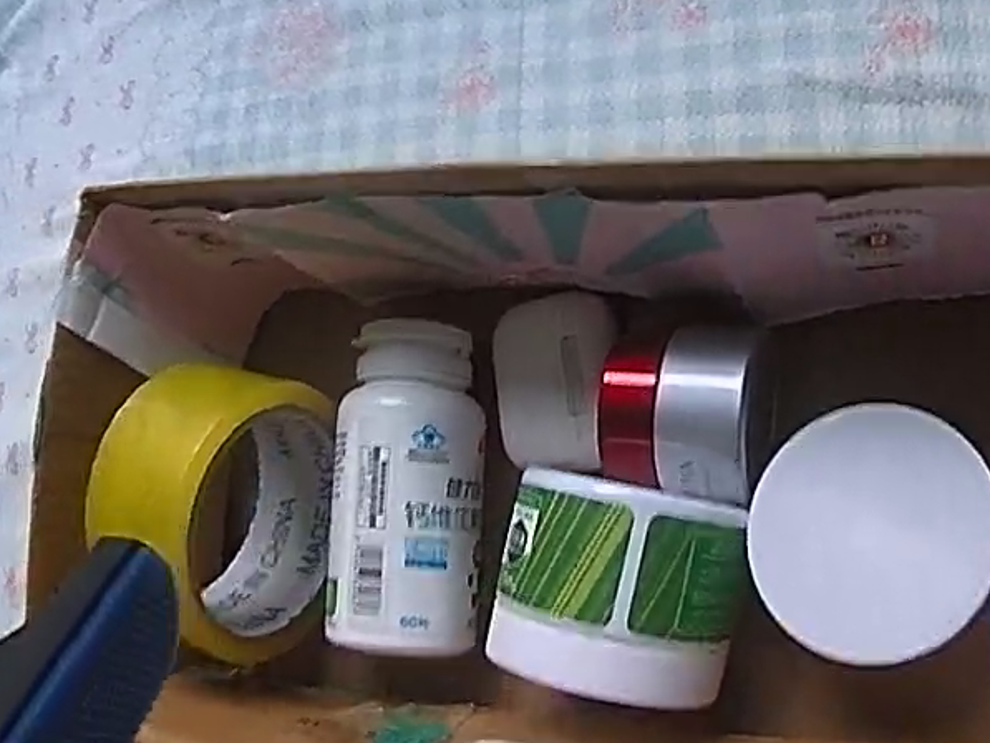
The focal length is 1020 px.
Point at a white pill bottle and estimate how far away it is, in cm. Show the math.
Pixel: (405, 509)
Edges: (399, 658), (416, 320)
Span in the image = √((416 - 399)² + (658 - 320)²) = 338 px
True span ≈ 10.7 cm
Depth = focal length × true span / span in the image = 1020 × 10.7 / 338 = 32.3 cm
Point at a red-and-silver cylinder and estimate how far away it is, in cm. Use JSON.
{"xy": [675, 405], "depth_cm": 27.4}
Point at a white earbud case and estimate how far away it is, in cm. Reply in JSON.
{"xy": [553, 372], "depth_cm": 32.6}
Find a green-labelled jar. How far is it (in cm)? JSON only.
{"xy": [626, 577], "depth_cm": 25.2}
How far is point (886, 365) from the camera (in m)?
0.297
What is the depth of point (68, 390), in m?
0.309
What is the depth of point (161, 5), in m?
0.474
